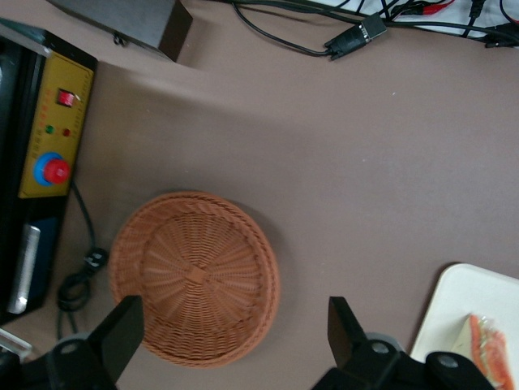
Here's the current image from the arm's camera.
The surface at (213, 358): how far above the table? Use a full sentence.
Relative to the table, the height of the surface at (213, 358) is 0.047 m.
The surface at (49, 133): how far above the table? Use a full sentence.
Relative to the table, the height of the surface at (49, 133) is 0.084 m.
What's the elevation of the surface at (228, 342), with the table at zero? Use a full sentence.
Measured up from the table, the surface at (228, 342) is at 0.033 m.
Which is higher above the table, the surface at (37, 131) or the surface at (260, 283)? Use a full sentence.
Of the surface at (37, 131) and the surface at (260, 283), the surface at (37, 131) is higher.
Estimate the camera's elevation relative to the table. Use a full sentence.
The camera is 0.529 m above the table.
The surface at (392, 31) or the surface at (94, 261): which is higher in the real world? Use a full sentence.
The one that's higher is the surface at (94, 261).
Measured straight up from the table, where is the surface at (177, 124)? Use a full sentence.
The surface at (177, 124) is 0.000 m above the table.
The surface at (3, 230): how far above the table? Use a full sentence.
Measured up from the table, the surface at (3, 230) is at 0.126 m.
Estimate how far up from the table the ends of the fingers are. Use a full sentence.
To bring its tips level with the table, the hand must descend 0.373 m.
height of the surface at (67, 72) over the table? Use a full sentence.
Relative to the table, the height of the surface at (67, 72) is 0.074 m.
